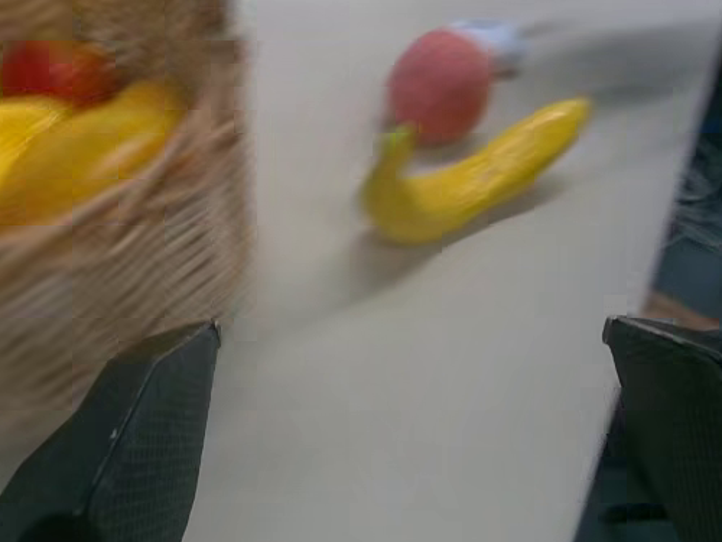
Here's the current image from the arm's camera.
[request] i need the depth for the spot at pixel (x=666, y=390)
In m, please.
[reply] 0.083 m
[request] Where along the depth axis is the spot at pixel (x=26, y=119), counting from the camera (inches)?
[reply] 10.3 in
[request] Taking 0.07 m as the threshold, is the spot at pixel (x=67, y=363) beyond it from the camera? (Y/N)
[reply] Y
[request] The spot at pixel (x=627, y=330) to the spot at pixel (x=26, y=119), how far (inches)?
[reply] 10.7 in
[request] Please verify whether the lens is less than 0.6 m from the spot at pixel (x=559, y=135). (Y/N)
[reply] Y
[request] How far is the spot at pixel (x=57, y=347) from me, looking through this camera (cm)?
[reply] 15.3 cm
